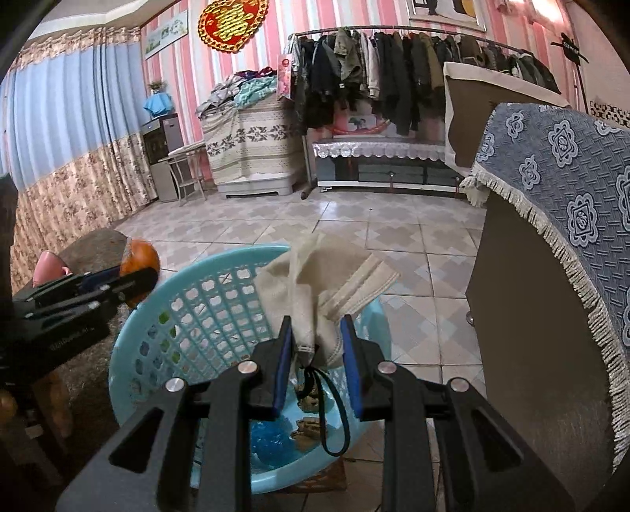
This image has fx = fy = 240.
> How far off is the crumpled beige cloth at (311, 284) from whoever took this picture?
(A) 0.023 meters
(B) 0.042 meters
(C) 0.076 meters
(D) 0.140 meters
D
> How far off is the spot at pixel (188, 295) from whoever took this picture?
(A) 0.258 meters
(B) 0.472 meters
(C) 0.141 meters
A
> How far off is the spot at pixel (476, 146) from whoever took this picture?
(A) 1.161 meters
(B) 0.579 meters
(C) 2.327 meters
A
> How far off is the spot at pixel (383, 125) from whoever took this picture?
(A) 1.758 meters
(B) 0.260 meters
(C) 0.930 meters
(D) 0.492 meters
A
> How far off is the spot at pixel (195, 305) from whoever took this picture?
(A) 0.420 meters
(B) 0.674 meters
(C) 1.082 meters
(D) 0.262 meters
D
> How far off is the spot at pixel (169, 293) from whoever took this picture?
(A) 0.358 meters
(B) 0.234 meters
B
